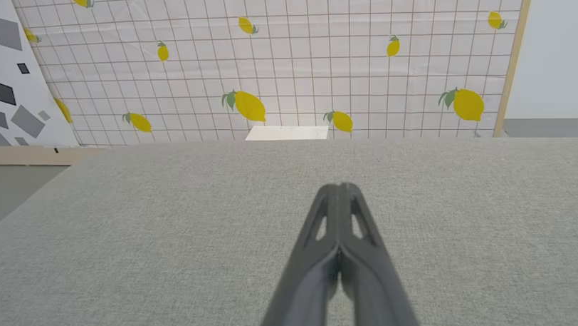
**If you measured from the camera, would the spot at column 206, row 115 or the spot at column 384, row 18 be closer?**
The spot at column 384, row 18

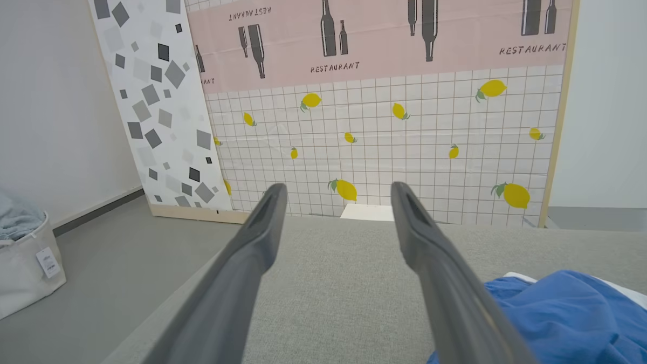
**If you measured from the camera, would the spot at column 315, row 138 or the spot at column 52, row 63 be closer?**
The spot at column 315, row 138

